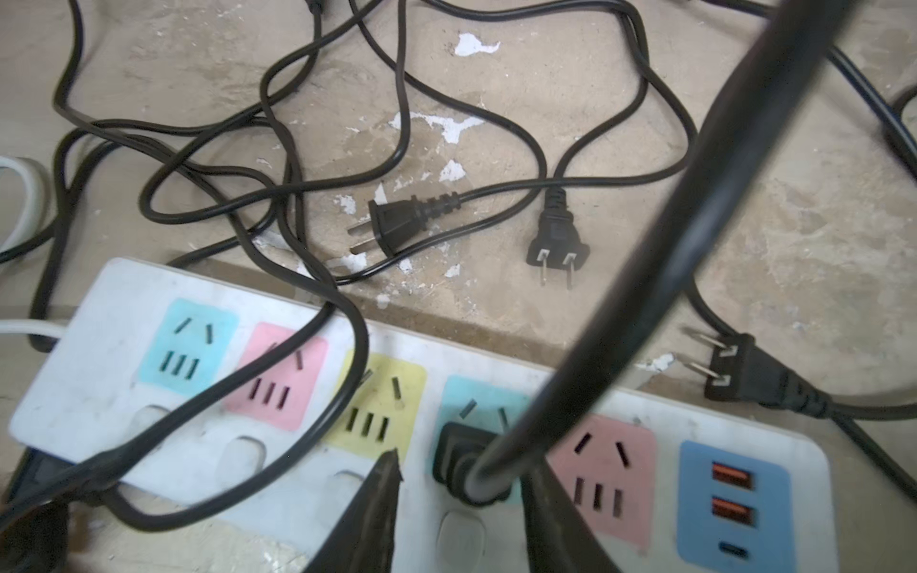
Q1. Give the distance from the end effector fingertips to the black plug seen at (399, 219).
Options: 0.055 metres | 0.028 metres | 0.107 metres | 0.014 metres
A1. 0.107 metres

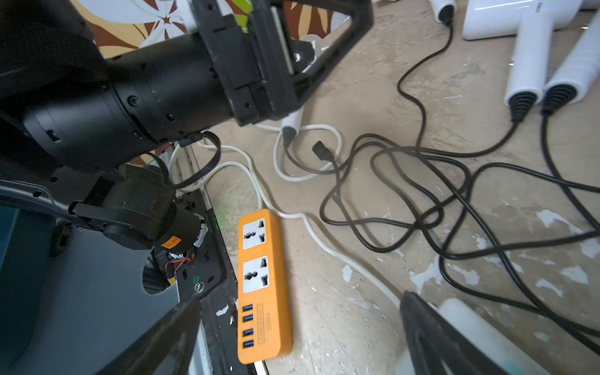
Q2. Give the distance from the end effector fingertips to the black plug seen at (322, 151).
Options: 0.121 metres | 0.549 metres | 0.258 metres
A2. 0.258 metres

